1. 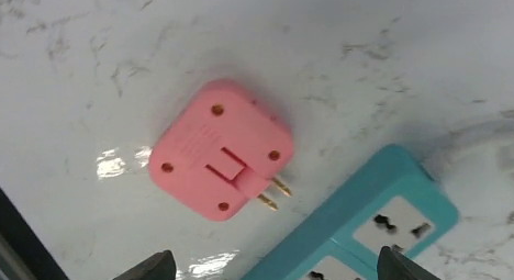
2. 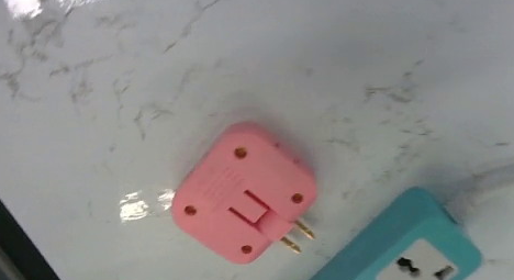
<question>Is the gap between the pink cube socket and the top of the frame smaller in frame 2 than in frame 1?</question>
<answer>no</answer>
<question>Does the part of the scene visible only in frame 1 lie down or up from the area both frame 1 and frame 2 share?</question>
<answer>down</answer>
